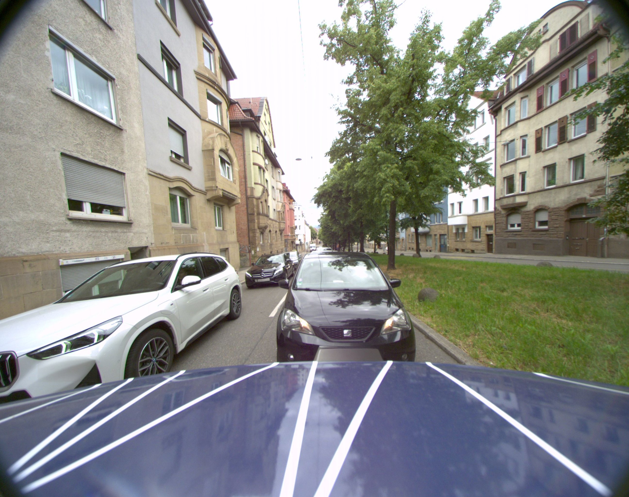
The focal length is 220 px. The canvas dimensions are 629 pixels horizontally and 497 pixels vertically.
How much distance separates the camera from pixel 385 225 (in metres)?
26.3

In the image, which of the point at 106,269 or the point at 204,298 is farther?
the point at 106,269

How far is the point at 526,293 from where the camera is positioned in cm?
546

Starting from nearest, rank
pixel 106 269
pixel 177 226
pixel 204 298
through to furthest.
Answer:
pixel 204 298, pixel 106 269, pixel 177 226

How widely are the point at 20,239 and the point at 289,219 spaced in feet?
140

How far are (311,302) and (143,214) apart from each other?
342 inches

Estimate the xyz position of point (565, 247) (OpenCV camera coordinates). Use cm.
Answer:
(1887, -23, 1671)

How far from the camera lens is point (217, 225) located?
14914 millimetres

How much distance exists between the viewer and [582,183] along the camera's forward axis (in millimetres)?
15304

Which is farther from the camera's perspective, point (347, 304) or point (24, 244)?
point (24, 244)

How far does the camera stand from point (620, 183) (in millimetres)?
4352

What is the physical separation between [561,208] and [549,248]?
3199mm

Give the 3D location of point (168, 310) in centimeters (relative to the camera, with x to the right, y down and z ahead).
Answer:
(-203, 82, 303)

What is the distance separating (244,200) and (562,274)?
2224 cm

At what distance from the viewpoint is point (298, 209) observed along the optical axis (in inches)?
2847

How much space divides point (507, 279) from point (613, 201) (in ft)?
10.5

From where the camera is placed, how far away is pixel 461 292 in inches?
237

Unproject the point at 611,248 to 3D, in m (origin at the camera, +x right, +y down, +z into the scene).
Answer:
(18.62, -0.15, 13.92)

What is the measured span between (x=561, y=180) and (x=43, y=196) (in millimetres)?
27877

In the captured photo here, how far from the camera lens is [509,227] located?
2170 cm

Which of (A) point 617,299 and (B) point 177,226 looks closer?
(A) point 617,299

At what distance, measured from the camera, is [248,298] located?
814 cm

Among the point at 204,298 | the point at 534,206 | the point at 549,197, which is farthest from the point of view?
the point at 534,206
